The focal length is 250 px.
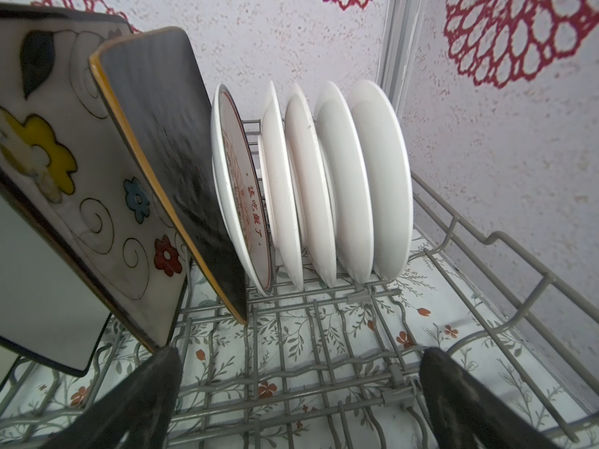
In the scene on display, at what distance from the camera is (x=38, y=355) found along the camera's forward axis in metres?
0.162

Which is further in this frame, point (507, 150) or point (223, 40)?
point (223, 40)

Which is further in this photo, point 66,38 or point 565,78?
point 565,78

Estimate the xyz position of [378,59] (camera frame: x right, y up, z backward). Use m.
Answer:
(0.142, 0.275, -0.440)

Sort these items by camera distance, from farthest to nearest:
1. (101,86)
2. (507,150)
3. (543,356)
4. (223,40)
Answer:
(223,40) > (507,150) > (543,356) > (101,86)

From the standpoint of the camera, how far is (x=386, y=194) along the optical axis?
17.2 cm

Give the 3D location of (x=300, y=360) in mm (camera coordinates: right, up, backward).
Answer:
(1, -106, -212)

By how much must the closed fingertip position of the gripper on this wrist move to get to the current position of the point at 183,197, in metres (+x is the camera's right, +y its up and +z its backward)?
(-0.072, 0.064, -0.062)

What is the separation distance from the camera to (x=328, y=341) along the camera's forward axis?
224 mm

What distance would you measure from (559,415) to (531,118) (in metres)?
0.244

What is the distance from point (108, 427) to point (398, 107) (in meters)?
0.509

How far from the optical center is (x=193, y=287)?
0.268 metres

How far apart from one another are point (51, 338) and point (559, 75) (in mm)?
456

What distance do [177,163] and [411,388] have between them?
0.228 metres

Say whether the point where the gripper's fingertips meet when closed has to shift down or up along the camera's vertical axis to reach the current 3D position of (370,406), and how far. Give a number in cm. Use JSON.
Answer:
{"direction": "down", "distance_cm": 7.6}

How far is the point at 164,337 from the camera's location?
0.207 metres

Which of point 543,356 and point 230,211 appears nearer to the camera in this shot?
point 230,211

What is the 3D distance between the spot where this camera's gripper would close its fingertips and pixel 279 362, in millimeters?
130

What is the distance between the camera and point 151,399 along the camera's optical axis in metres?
0.081

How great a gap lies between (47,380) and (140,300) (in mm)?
99

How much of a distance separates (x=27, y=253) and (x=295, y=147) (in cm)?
19.8

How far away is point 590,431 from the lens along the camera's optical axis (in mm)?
176

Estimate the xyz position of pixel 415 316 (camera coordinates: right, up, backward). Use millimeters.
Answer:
(112, -83, -243)

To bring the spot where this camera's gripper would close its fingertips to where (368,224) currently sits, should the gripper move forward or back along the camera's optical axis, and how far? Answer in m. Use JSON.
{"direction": "forward", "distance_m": 0.075}

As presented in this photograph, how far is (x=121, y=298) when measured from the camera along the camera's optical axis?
0.550 ft

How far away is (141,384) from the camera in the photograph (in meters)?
0.076

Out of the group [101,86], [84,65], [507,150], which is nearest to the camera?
[101,86]
